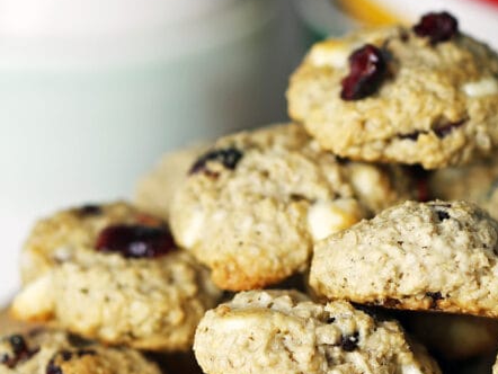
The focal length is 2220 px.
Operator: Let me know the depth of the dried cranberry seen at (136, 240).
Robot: 0.44m
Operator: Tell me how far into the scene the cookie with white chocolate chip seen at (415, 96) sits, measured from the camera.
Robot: 0.43m
